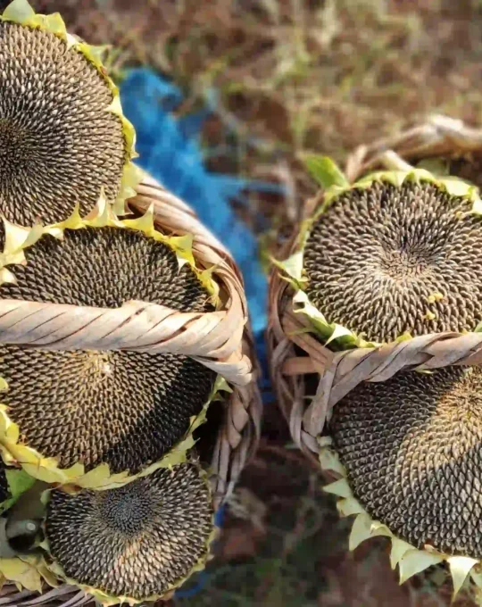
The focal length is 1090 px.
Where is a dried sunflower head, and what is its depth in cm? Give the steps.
Position in the image: (132, 534)
Edge pixels: (50, 555), (212, 512)
Size in pixels = √((212 - 50)² + (555 - 512)²) = 168 px
Actual size ≈ 17.0 cm
Depth = focal length · actual size / size in pixels = 1090 · 17.0 / 168 = 110.3 cm
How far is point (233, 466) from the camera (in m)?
1.159
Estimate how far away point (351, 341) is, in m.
1.095
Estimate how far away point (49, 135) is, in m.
1.056
